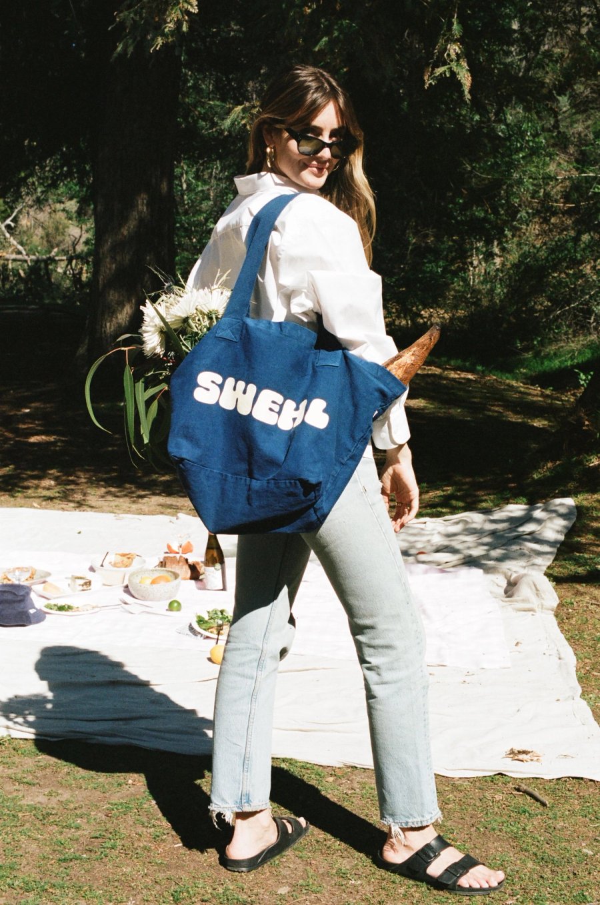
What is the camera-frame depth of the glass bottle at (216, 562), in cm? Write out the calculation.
Edge pixels: (214, 534), (214, 590)
Actual span across the view ~ 28.0 cm
Span in pixels = 590 - 534 = 56 px
Focal length ~ 910 px
Depth = focal length * actual span / span in pixels = 910 * 28.0 / 56 = 455.0 cm
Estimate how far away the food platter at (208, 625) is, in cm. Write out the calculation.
Edge pixels: (189, 625), (230, 625)
Actual span across the view ~ 17.6 cm
Span in pixels = 230 - 189 = 41 px
Depth = focal length * actual span / span in pixels = 910 * 17.6 / 41 = 390.6 cm
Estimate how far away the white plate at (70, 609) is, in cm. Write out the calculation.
Edge pixels: (42, 607), (99, 609)
Actual span across the view ~ 25.7 cm
Span in pixels = sqrt((99 - 42)**2 + (609 - 607)**2) = 57 px
Depth = focal length * actual span / span in pixels = 910 * 25.7 / 57 = 410.3 cm
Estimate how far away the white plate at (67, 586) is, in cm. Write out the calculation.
Edge pixels: (33, 591), (99, 580)
Actual span across the view ~ 32.4 cm
Span in pixels = sqrt((99 - 33)**2 + (591 - 580)**2) = 67 px
Depth = focal length * actual span / span in pixels = 910 * 32.4 / 67 = 440.1 cm
